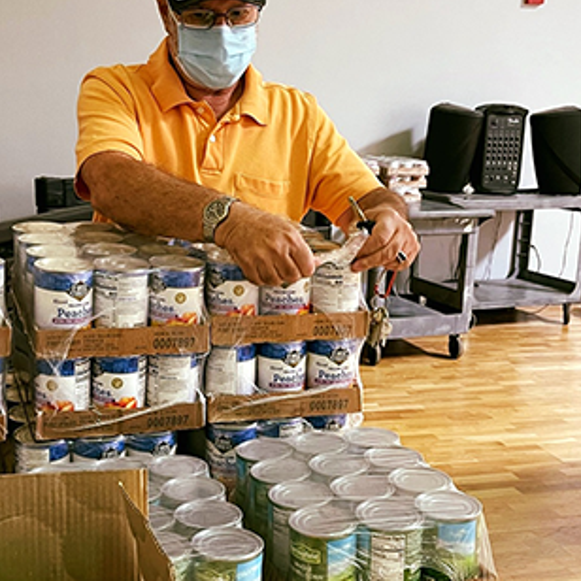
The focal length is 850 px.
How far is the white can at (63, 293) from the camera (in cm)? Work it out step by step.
Opposite edges: (63, 257), (63, 329)
Actual size ≈ 11.3 cm
Size in the image = 329 − 257 = 72 px
Distance from the camera = focal length × actual size ÷ size in the image = 850 × 11.3 ÷ 72 = 133.4 cm
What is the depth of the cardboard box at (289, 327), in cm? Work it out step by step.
Opposite edges: (210, 331), (368, 325)
Actual size ≈ 26.9 cm
Size in the image = √((368 − 210)² + (331 − 325)²) = 158 px
Distance from the camera = focal length × actual size ÷ size in the image = 850 × 26.9 ÷ 158 = 144.7 cm
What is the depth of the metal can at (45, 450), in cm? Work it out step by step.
Opposite edges: (14, 449), (69, 449)
Actual size ≈ 8.8 cm
Size in the image = 69 − 14 = 55 px
Distance from the camera = focal length × actual size ÷ size in the image = 850 × 8.8 ÷ 55 = 136.0 cm
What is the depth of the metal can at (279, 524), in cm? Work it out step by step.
Opposite edges: (320, 483), (268, 580)
Actual size ≈ 16.1 cm
Size in the image = √((320 − 268)² + (580 − 483)²) = 110 px
Distance from the camera = focal length × actual size ÷ size in the image = 850 × 16.1 ÷ 110 = 124.4 cm
